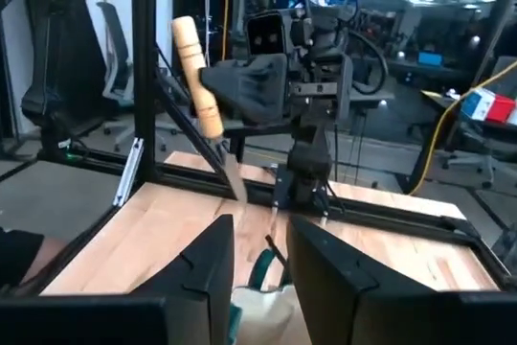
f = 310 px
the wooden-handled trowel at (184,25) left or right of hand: left
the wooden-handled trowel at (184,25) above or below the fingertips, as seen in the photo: above
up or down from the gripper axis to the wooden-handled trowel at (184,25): up
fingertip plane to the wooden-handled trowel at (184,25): 15.1 cm
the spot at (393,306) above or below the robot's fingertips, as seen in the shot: below
